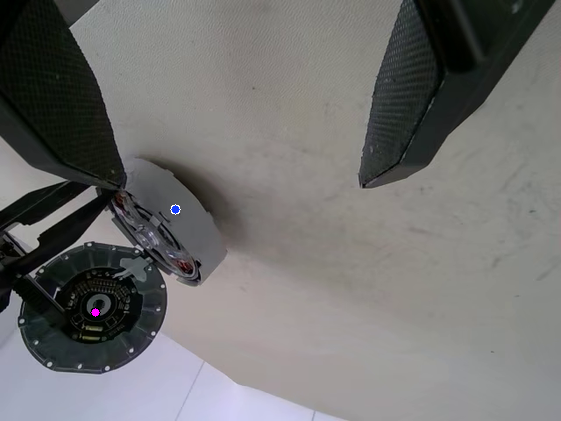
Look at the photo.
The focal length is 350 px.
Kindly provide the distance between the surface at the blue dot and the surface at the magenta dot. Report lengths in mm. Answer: 90
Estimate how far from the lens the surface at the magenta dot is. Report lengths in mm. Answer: 219
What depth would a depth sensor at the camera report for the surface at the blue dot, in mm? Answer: 197
